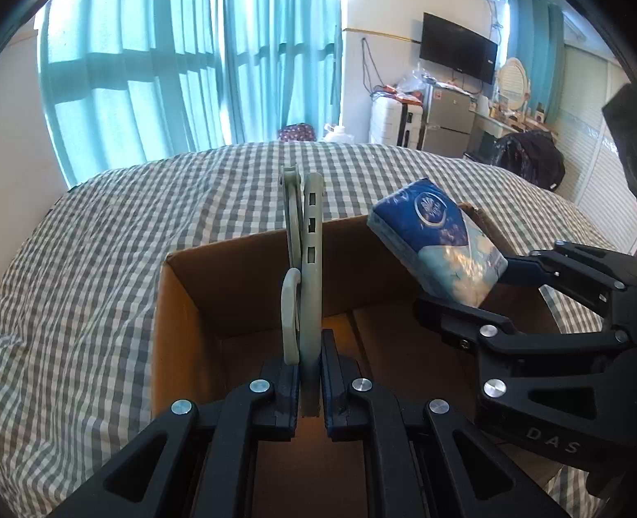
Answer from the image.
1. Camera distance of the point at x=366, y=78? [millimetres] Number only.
1558
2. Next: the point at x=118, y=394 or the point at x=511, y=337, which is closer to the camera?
point at x=511, y=337
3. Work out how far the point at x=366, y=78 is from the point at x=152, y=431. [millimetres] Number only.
2130
